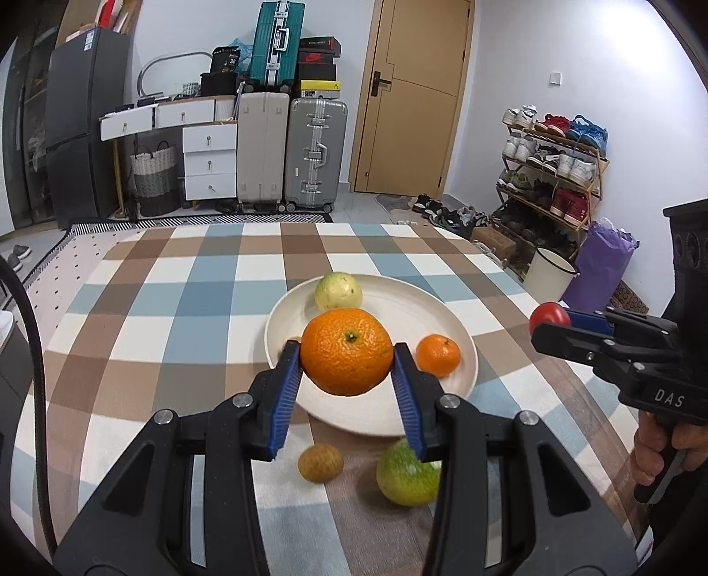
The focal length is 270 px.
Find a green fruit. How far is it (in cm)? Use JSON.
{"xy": [337, 290], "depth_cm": 30.2}
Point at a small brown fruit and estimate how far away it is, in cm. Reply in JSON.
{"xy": [321, 462], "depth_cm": 16.3}
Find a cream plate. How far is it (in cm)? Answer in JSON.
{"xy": [411, 314], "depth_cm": 35.7}
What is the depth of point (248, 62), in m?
1.41
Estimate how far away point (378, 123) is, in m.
2.29
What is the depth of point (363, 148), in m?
2.42
